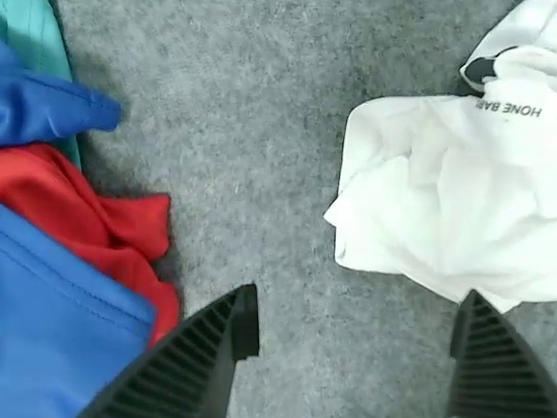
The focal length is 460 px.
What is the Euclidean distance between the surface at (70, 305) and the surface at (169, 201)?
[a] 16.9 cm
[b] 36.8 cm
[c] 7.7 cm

[c]

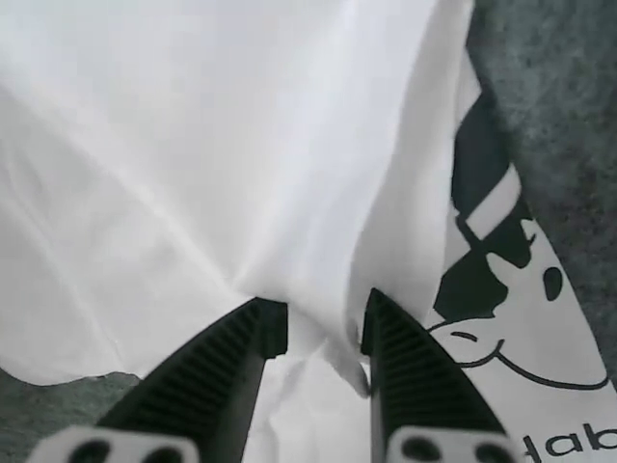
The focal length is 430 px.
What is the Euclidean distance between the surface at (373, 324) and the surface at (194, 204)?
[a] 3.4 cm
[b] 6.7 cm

[b]

